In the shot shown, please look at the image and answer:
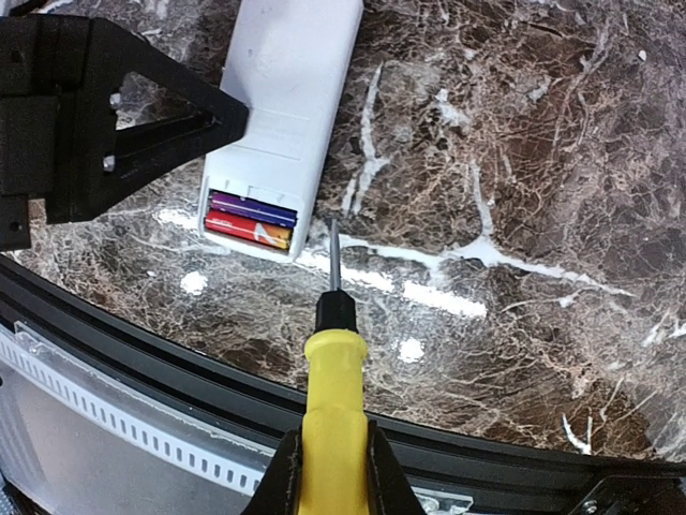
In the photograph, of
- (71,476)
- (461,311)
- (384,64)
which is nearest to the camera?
(384,64)

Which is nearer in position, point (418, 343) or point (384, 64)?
point (384, 64)

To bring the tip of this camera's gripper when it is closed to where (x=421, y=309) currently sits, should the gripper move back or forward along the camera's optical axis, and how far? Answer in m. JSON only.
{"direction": "forward", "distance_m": 0.088}

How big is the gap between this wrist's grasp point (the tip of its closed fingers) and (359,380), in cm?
2.0

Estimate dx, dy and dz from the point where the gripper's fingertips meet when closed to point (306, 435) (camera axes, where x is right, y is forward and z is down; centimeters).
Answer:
(-0.7, -1.1, -0.9)

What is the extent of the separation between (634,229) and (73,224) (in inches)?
13.27

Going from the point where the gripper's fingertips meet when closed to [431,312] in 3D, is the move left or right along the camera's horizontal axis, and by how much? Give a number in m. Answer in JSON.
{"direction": "right", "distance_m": 0.050}

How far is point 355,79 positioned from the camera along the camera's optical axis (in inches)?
6.07

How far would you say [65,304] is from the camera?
8.89 inches

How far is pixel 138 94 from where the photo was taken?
170 mm

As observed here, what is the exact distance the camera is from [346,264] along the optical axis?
18.1 centimetres

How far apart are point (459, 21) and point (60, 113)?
0.534ft

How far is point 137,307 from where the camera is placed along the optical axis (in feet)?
0.689

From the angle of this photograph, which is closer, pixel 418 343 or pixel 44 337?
pixel 418 343

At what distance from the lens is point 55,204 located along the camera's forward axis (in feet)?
0.304

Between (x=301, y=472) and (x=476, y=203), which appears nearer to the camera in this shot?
(x=301, y=472)

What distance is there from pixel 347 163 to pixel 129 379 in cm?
21.4

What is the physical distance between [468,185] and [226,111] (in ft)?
0.367

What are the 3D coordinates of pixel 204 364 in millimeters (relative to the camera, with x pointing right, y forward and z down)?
(-81, 213, 66)

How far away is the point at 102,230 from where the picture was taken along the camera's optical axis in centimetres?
19.8

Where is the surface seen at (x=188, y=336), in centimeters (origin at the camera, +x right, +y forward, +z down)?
(-8.9, 21.0, 4.8)

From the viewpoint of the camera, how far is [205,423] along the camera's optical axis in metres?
0.229

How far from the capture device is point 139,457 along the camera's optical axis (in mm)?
257

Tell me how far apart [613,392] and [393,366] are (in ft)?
0.499

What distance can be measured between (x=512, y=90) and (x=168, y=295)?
0.704 ft

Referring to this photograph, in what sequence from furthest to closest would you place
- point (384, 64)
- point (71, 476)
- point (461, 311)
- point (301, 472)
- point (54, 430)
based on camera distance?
point (71, 476), point (54, 430), point (461, 311), point (384, 64), point (301, 472)

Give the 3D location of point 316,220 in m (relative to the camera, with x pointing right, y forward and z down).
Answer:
(-0.008, 0.176, -0.018)
